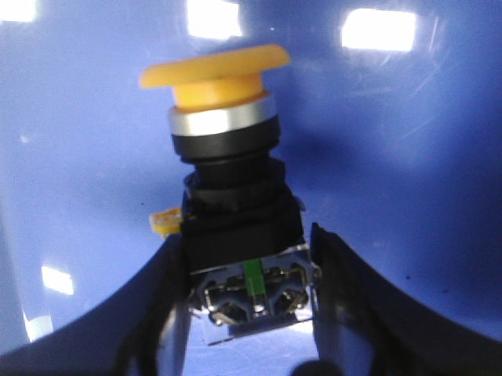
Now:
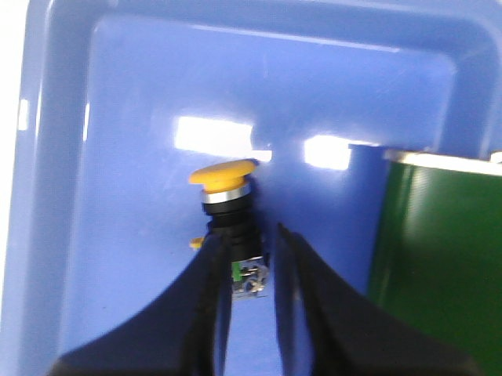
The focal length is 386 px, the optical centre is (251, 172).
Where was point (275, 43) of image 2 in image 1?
out of view
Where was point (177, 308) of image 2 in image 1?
on the gripper
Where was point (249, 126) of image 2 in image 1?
out of view
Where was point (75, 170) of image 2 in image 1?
out of view
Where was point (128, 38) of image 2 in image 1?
out of view
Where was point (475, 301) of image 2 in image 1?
out of view
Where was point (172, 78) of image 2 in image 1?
out of view
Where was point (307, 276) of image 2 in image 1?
on the gripper
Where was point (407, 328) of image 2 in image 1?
on the gripper
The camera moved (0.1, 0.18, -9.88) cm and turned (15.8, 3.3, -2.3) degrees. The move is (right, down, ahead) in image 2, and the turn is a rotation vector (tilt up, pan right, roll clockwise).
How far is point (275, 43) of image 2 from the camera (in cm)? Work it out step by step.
Same point in image 1: out of view, so can't triangulate
Estimated depth ~ 20.2 cm
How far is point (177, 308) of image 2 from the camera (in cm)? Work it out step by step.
Same point in image 1: it moves with the camera, so can't triangulate
Estimated depth ~ 7.2 cm
